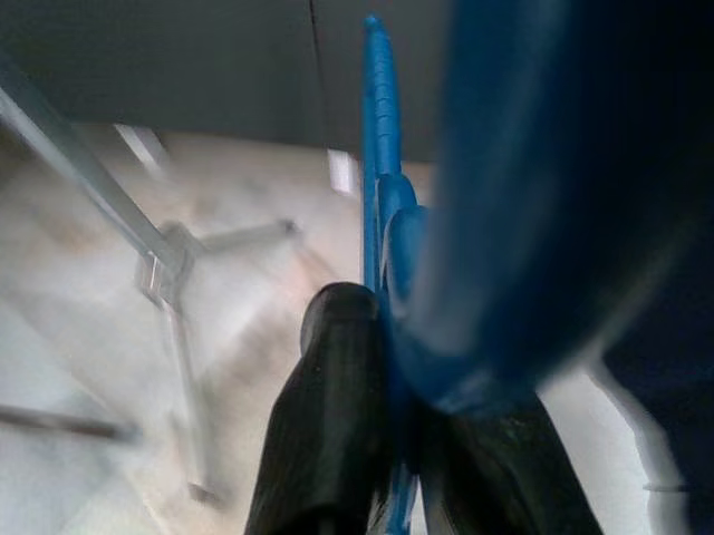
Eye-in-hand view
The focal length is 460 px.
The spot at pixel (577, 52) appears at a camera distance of 2.4 inches.
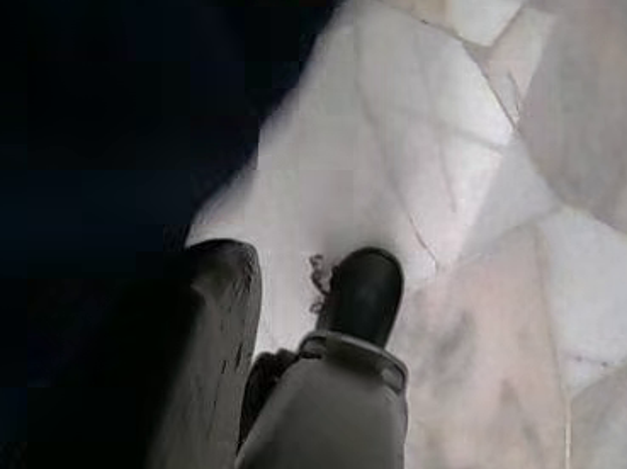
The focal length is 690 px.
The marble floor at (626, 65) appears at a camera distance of 24.1 inches.
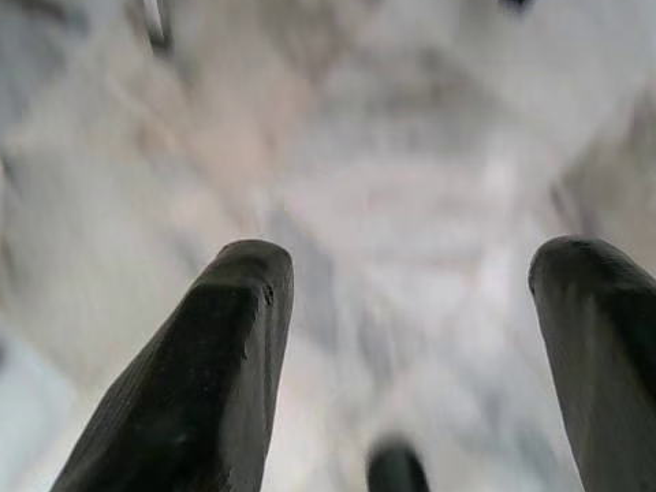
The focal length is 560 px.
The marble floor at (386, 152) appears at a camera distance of 28.7 inches.
